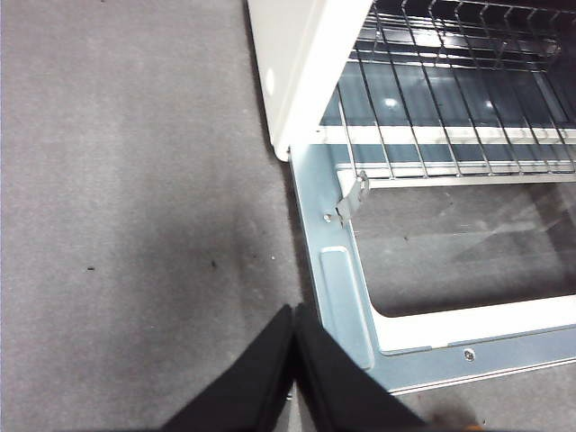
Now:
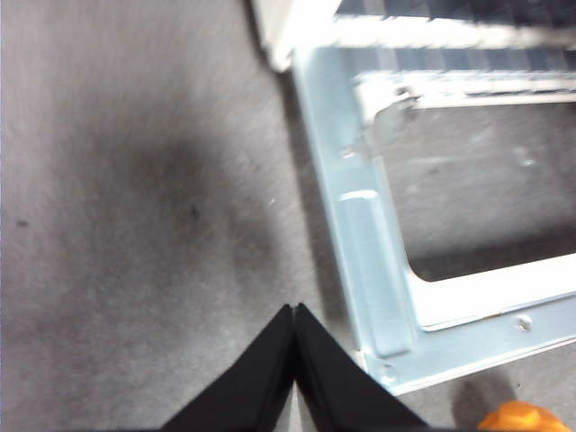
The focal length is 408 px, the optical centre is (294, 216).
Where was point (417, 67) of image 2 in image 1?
[385, 159]
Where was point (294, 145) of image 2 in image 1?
[292, 216]
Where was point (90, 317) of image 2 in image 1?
[132, 338]
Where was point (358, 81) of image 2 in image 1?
[340, 167]
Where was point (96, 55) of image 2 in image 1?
[152, 153]
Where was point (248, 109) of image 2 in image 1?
[259, 189]
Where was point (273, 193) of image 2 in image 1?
[274, 252]
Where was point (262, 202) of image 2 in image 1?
[265, 258]
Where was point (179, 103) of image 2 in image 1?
[208, 185]
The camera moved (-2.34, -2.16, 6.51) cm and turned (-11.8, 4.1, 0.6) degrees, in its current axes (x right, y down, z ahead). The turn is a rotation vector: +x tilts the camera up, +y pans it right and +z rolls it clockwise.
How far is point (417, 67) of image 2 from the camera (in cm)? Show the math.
Same point in image 1: (385, 159)
Lens distortion: small
With the camera's turn undone = (385, 159) rotated by (11.8, -4.1, -0.6) degrees = (358, 70)
Disparity in x = 358 - 417 = -59 px
Pixels from centre = 358 - 294 = 64 px
Depth = (focal length · move right - pixels from centre · move ahead) / disparity = (408 · (-2.34) - 64 · 6.51) / (-59) = (-954.72 - 416.64) / (-59) = -1371.36 / (-59) = 23.2 cm
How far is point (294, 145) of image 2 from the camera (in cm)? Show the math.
Same point in image 1: (292, 216)
Lens distortion: small
With the camera's turn undone = (292, 216) rotated by (11.8, -4.1, -0.6) degrees = (262, 131)
Disparity in x = 262 - 294 = -32 px
Pixels from centre = 262 - 294 = -32 px
Depth = (focal length · move right - pixels from centre · move ahead) / disparity = (408 · (-2.34) - (-32) · 6.51) / (-32) = (-954.72 - (-208.32)) / (-32) = -746.4 / (-32) = 23.3 cm
